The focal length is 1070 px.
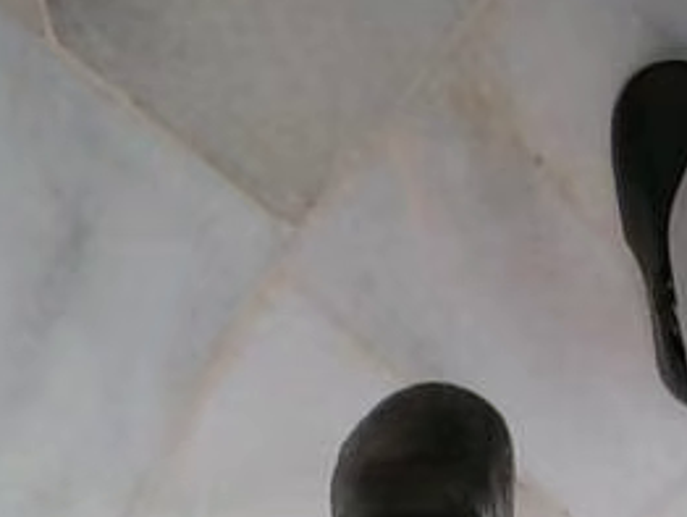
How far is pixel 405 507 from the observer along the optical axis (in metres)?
0.074

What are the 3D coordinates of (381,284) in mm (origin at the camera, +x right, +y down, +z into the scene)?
(22, 15, 613)

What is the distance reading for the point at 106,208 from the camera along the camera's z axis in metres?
0.639

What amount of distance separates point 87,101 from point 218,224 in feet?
0.313

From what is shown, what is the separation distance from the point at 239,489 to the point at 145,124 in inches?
8.41

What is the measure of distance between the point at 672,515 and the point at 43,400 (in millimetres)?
375

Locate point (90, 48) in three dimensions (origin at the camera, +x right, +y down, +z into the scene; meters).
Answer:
(-0.133, -0.110, 0.629)

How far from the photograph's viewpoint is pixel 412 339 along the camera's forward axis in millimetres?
613

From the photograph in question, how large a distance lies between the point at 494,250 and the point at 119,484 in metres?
0.264

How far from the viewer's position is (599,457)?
598 millimetres

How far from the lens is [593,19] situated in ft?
1.876

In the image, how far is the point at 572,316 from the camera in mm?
593

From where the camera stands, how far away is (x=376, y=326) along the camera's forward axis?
617 millimetres

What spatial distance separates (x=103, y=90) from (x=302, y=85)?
4.31 inches

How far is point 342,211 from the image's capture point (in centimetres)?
61.2

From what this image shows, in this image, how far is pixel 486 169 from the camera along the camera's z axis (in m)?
0.593

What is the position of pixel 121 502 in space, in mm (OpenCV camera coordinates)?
(-131, 147, 661)

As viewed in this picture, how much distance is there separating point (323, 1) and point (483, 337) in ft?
0.653
